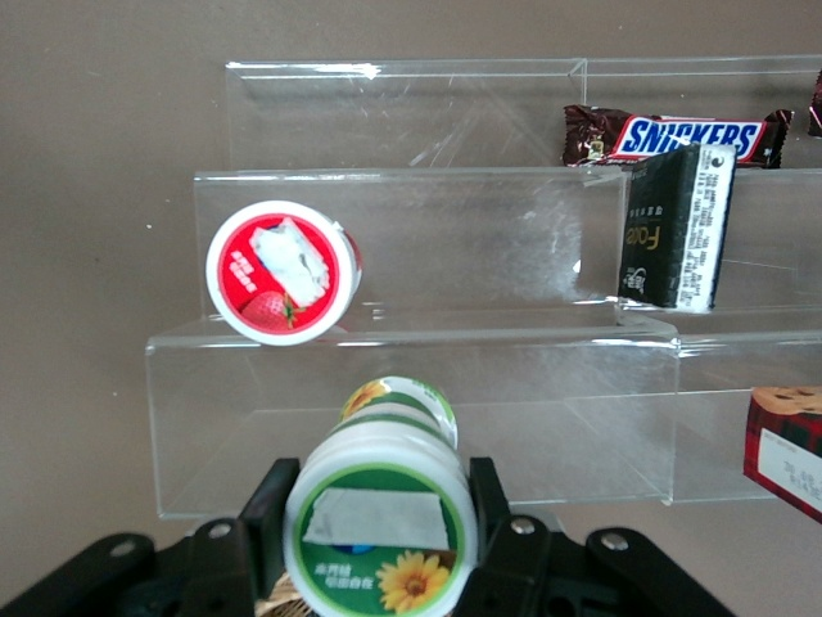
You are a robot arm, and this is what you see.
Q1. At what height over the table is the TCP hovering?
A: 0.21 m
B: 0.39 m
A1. A

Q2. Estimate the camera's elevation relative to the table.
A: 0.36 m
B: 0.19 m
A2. A

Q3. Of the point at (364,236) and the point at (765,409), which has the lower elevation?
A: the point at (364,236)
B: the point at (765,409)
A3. A

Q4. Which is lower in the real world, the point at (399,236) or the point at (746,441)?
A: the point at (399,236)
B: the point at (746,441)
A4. A

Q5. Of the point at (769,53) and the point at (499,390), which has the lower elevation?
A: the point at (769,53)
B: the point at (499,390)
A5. A

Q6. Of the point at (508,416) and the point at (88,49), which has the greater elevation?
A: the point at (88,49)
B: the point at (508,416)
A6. B

